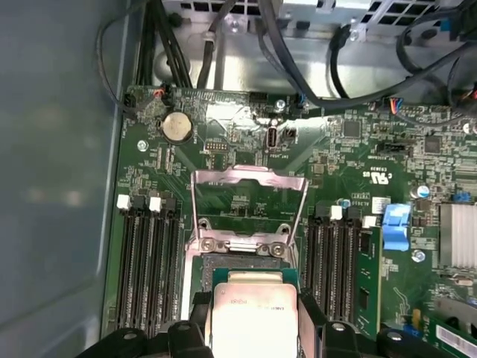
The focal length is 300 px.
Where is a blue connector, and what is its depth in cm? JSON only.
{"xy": [398, 212], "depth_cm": 19.6}
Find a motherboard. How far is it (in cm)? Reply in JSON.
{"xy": [234, 179], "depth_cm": 15.4}
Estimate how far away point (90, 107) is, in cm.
16.6
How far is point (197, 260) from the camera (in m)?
0.197
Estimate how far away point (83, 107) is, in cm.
15.9
